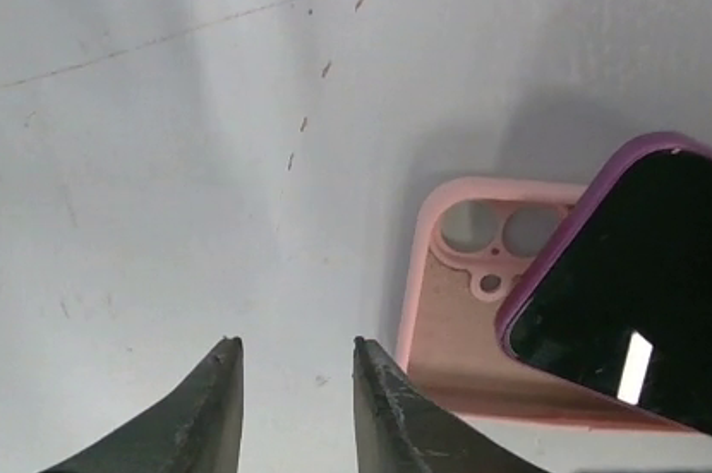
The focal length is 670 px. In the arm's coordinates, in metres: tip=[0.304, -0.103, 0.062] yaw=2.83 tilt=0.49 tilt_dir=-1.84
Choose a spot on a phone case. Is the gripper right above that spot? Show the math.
Phone case: pixel (446, 347)
Spot straight below the gripper: (303, 266)
Offset right in the image ~ 0.043 m
Offset up in the image ~ -0.026 m
Image right, in the arm's axes = (cos(yaw), sin(yaw)) = (cos(2.83), sin(2.83)) = (-0.952, 0.307)
Image up, in the arm's axes = (-sin(yaw), cos(yaw)) = (-0.307, -0.952)
Move = offset right * image right + offset up * image up = 0.043 * (-0.952, 0.307) + (-0.026) * (-0.307, -0.952) = (-0.033, 0.038) m
Target = tip + move = (0.304, -0.103) + (-0.033, 0.038) = (0.271, -0.065) m
Distance to move = sqrt((-0.033)**2 + 0.038**2) = 0.050 m
Lined up (within 0.02 m)? 0.050 >= 0.02, so no
